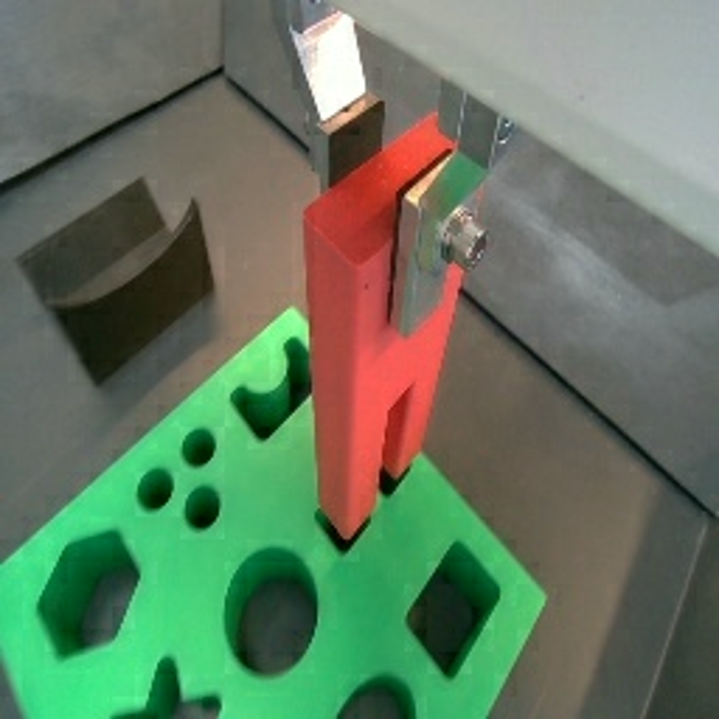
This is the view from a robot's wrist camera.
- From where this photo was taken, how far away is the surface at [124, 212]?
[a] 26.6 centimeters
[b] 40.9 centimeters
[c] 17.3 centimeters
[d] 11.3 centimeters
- [b] 40.9 centimeters
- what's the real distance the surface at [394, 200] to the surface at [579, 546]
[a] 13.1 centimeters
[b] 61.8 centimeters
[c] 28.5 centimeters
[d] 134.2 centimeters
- [c] 28.5 centimeters
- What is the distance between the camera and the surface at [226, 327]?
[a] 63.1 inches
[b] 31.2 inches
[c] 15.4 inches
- [c] 15.4 inches
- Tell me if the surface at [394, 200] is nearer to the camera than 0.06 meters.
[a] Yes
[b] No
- [b] No
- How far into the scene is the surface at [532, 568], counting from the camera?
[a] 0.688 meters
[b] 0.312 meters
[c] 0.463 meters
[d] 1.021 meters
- [b] 0.312 meters
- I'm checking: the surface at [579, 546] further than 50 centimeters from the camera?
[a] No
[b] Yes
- [a] No
